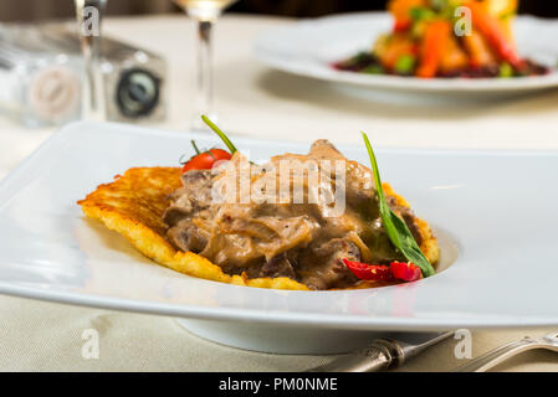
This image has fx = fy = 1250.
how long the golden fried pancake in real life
18.2 cm

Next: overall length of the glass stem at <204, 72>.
7.9 cm

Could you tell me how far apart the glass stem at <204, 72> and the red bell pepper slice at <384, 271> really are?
39.6 cm

